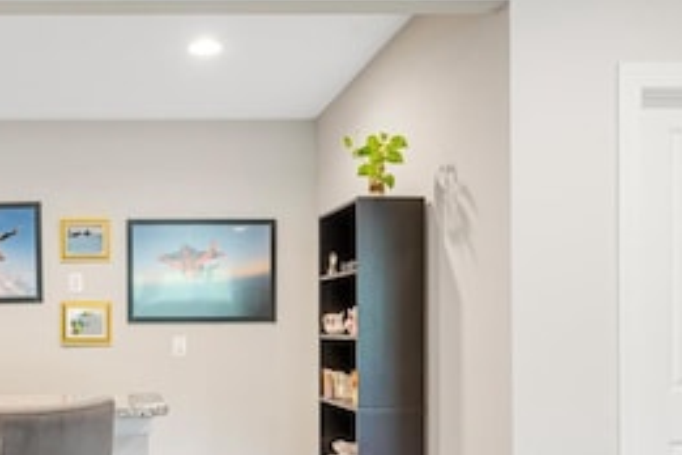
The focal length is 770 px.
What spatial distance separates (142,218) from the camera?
4752 millimetres

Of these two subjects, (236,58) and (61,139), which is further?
(61,139)

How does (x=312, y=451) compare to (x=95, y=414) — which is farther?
(x=312, y=451)

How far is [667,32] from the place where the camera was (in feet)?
9.75

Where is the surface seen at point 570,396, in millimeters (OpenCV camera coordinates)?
(718, 564, 2743)

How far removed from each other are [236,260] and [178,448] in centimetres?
125

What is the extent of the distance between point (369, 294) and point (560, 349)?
822mm

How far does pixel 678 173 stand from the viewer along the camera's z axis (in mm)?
2985

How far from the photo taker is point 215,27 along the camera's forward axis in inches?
136

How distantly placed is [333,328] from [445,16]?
1.39 metres

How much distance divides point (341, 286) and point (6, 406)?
232 cm

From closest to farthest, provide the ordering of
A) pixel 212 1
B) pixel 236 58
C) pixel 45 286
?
pixel 212 1 < pixel 236 58 < pixel 45 286

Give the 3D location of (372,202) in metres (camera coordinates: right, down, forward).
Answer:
(0.10, -0.09, 3.35)

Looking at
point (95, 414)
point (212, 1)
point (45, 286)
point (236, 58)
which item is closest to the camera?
point (95, 414)

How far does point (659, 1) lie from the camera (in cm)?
298

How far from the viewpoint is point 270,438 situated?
483 cm

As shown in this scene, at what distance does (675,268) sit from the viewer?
295 centimetres

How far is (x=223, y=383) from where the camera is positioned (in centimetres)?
480

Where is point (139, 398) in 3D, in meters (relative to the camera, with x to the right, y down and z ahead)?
(-0.62, 0.53, 2.29)

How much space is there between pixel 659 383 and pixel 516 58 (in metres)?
1.18

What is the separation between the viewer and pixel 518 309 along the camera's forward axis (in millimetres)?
2739

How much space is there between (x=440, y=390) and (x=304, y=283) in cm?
191
